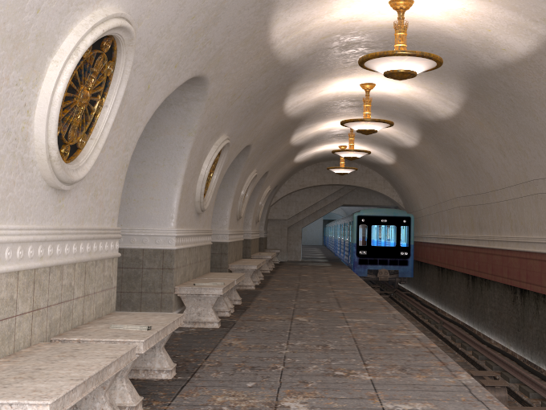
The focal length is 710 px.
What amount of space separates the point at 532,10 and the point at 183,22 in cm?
399

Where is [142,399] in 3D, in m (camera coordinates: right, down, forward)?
(-0.93, 1.40, 5.26)

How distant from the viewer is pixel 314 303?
40.5 feet

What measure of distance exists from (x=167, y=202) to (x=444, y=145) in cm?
868

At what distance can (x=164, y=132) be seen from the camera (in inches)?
345

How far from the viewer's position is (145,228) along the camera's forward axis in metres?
9.06

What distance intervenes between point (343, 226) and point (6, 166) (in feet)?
95.9

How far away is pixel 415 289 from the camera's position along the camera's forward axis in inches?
1031

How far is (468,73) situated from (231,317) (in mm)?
5083

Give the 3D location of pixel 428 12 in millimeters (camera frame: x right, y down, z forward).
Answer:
(1938, -2402, 8695)

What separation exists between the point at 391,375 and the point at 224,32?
3.61m

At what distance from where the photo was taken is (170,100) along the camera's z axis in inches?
329

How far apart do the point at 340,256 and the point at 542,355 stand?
23.1 m

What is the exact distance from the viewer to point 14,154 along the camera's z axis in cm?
403

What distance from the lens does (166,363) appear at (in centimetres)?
601

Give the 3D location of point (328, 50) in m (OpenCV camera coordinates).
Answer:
(0.81, -2.25, 10.24)

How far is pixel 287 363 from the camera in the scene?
6.73m

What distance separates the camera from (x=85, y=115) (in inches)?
195

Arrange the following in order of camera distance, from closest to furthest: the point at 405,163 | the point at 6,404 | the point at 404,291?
1. the point at 6,404
2. the point at 405,163
3. the point at 404,291

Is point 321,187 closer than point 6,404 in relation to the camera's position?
No

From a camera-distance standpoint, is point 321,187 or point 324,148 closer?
point 324,148

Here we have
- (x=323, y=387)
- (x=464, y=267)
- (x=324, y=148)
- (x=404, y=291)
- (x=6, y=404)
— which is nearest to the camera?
(x=6, y=404)

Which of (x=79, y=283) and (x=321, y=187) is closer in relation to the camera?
(x=79, y=283)
